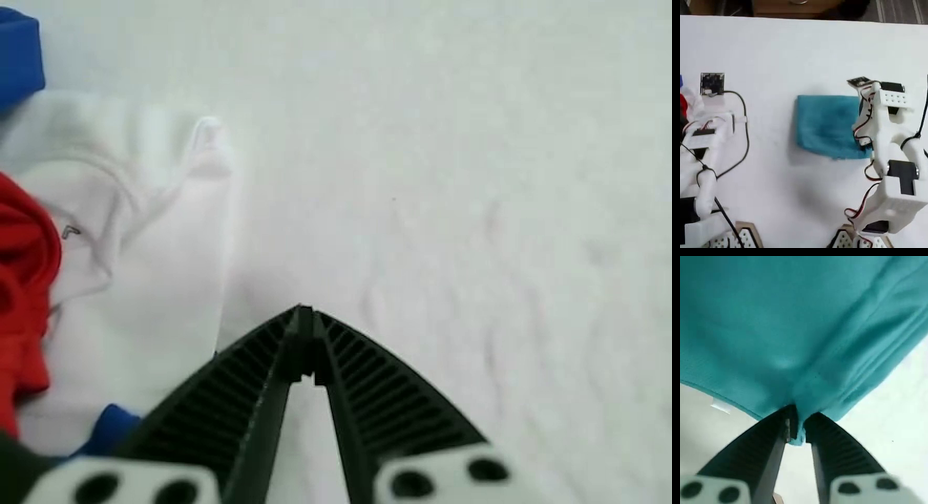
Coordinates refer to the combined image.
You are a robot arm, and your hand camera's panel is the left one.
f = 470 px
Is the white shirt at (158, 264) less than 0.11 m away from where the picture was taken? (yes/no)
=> no
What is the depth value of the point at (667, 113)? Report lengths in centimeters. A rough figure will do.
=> ~16 cm
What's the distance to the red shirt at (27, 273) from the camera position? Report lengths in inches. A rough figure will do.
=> ~5 in
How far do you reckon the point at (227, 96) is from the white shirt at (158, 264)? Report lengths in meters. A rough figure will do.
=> ~0.07 m
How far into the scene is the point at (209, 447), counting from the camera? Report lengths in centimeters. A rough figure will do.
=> ~8 cm
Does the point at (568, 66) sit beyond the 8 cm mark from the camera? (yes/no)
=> yes
